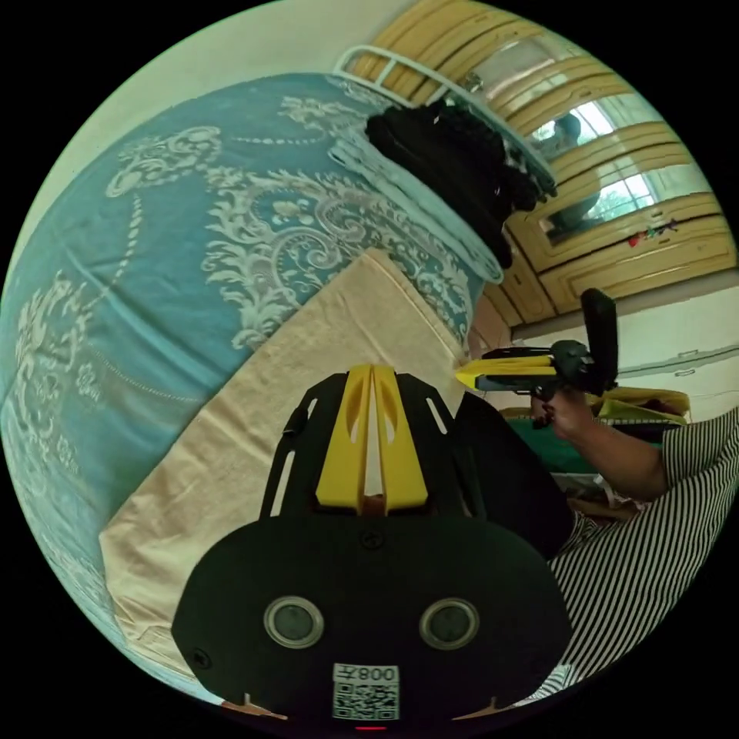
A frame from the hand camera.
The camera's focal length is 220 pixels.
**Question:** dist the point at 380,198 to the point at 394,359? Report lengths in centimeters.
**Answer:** 50.1 cm

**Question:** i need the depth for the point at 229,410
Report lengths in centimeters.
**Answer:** 32.3 cm

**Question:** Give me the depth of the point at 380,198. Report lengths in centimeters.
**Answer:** 51.5 cm

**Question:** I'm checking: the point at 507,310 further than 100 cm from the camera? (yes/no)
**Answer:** Yes

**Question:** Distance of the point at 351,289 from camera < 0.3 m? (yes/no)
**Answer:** No

